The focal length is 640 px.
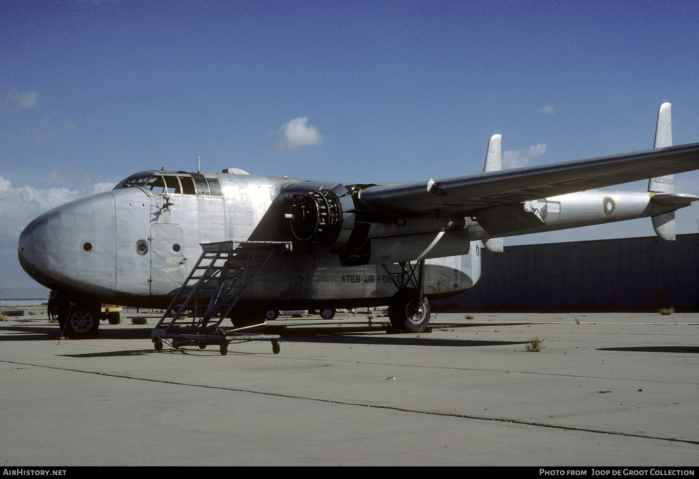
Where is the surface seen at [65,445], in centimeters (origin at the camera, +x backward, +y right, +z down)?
(-482, -213, 155)

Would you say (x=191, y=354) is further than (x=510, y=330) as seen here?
No

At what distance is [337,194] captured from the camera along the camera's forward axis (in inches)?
659

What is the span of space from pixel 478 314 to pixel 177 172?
96.1ft

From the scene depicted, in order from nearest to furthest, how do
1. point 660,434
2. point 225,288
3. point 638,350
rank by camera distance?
point 660,434 → point 638,350 → point 225,288

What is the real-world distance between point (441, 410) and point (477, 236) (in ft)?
47.9

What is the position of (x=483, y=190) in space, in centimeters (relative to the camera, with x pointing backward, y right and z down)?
(-1511, 316, -115)

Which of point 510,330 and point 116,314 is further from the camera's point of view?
point 116,314

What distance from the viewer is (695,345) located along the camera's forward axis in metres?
13.5

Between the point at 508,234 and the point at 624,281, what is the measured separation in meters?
31.9

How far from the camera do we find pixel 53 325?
30.4m

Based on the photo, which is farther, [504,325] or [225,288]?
[504,325]

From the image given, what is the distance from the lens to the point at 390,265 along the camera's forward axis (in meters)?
20.9

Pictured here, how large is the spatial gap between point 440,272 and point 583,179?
8634 mm

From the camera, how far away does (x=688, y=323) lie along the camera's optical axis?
937 inches

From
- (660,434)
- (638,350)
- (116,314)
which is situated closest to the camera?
(660,434)

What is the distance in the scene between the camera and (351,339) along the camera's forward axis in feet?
56.6

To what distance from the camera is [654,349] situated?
12.6 meters

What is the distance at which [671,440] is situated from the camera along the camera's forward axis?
4.77 m

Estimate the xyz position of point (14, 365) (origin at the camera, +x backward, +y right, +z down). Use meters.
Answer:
(-10.73, -5.59, 2.10)

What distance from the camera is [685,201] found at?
2242cm

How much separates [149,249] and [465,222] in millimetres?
9058

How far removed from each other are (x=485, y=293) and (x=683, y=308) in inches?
623
